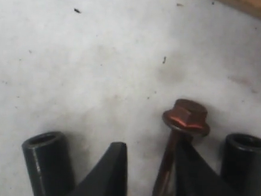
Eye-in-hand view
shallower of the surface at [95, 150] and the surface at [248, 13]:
The surface at [248, 13]
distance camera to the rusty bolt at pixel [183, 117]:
11.6 cm
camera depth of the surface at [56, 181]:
12.9 cm
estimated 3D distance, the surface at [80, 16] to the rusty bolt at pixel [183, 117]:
6.1 cm
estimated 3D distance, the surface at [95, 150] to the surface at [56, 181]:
2.1 cm
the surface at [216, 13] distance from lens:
11.7 cm
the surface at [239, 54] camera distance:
12.0 cm
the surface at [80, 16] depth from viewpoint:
12.6 cm
